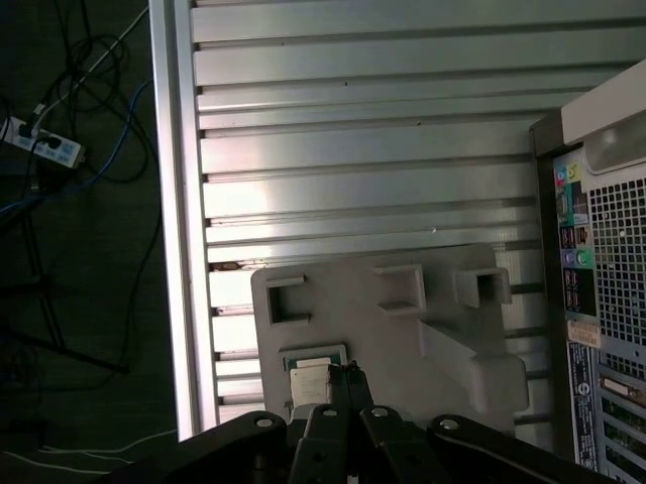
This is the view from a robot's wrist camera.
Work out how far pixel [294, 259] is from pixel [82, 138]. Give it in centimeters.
My estimate is 113.2 cm.
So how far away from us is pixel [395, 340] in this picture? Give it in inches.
13.8 in from the camera.
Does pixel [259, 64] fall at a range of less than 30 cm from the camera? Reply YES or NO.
NO
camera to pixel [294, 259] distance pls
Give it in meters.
Close to 0.358 m.
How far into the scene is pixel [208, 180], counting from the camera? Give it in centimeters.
Its depth is about 36.1 cm.
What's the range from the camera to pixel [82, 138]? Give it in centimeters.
Maybe 118.7 cm.
